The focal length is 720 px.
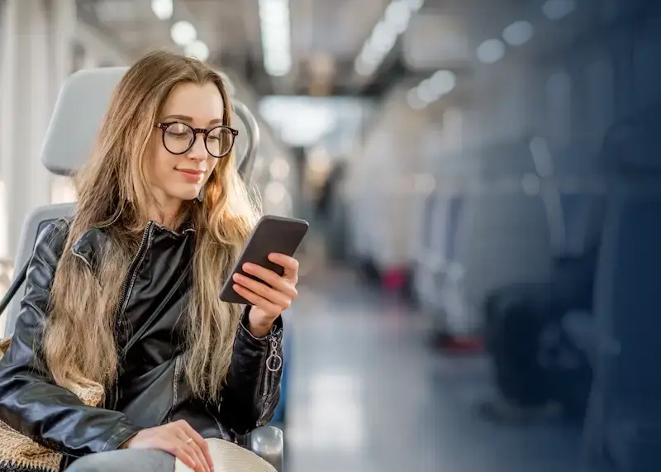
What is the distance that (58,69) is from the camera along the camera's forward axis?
324 centimetres

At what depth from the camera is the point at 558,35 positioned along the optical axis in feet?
8.09

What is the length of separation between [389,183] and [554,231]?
5895mm

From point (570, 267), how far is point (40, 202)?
2.26 metres

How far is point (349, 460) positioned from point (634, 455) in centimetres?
127

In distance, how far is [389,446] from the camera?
3.17 meters

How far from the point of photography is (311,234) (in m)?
15.8

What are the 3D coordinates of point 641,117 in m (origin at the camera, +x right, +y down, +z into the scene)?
(0.73, -0.28, 1.69)

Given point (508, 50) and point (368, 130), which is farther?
point (368, 130)

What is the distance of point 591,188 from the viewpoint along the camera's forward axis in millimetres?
2180

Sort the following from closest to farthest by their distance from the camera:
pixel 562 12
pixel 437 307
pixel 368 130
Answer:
pixel 562 12 < pixel 437 307 < pixel 368 130

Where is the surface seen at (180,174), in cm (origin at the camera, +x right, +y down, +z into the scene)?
(-27, -11, 128)

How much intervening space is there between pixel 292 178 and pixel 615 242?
16.4 meters

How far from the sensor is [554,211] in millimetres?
2816

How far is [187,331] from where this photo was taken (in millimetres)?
1296

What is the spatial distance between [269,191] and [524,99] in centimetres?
554

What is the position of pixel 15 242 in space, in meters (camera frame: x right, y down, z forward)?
(-1.36, 0.03, 3.09)

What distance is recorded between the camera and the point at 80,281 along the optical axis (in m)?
1.21

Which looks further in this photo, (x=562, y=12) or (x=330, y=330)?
(x=330, y=330)

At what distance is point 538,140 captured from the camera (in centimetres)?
272

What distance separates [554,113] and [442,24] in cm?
313

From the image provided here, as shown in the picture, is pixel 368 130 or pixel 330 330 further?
pixel 368 130

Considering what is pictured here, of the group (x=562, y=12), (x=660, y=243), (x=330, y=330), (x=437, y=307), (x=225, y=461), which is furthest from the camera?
(x=330, y=330)
